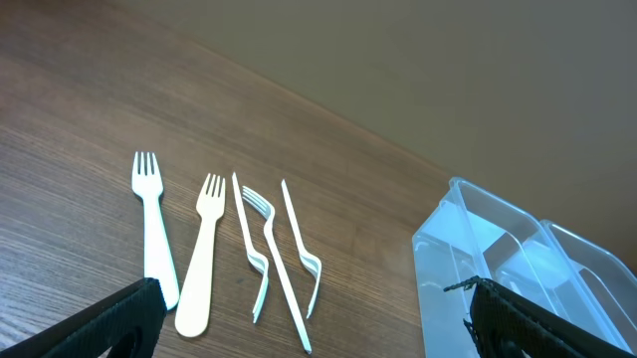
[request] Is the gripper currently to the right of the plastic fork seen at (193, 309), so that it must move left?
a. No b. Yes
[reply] b
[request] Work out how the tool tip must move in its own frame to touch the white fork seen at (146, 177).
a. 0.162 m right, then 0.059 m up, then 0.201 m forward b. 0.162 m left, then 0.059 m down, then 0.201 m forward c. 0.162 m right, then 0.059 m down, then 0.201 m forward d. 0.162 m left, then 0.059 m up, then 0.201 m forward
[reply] b
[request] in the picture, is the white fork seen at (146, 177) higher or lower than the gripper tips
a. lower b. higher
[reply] b
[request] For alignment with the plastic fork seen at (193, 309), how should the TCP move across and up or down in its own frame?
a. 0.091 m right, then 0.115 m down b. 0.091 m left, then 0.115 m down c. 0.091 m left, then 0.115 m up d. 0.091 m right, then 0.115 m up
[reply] b
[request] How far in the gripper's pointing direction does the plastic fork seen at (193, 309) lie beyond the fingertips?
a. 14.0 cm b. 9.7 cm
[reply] b
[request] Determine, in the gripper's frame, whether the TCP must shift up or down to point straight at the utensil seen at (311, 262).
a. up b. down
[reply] b
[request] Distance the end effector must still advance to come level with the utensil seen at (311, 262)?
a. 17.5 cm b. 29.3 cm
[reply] a
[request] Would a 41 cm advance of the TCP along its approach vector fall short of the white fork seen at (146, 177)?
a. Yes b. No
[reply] b
